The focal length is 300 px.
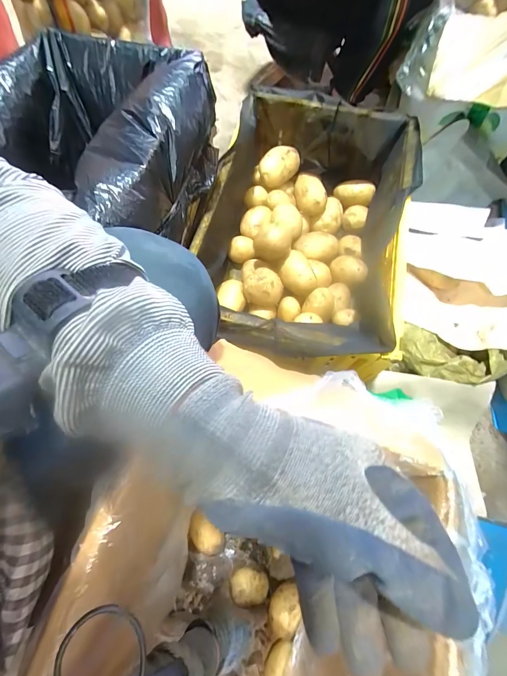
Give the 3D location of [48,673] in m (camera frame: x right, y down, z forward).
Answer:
(-0.172, 0.281, 0.248)

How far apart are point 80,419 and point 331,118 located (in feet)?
2.73

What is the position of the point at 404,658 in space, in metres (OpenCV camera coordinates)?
(0.071, 0.151, 0.139)

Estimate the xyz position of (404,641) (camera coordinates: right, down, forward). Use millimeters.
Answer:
(72, 144, 141)

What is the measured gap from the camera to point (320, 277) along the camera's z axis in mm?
715

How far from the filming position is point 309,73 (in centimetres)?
89.4

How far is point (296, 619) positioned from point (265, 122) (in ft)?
3.42

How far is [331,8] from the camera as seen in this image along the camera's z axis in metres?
0.73

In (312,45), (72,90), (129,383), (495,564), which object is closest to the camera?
(129,383)

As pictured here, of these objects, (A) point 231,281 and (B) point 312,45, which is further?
(B) point 312,45

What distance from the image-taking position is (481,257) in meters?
0.77

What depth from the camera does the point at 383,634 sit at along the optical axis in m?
0.14

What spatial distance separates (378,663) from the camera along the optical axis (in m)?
0.14

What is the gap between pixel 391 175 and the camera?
0.70m

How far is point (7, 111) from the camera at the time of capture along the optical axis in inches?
19.96

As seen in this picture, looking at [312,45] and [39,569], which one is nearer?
[39,569]

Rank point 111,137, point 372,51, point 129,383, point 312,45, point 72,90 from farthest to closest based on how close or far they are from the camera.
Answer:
point 312,45 > point 372,51 > point 72,90 > point 111,137 > point 129,383

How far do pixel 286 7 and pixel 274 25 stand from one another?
6.1 cm

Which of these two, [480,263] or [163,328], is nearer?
[163,328]

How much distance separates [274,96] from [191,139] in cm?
38.0

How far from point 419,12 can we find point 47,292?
0.94 metres

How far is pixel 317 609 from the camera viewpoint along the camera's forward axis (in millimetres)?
153

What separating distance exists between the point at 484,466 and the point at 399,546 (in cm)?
71.7
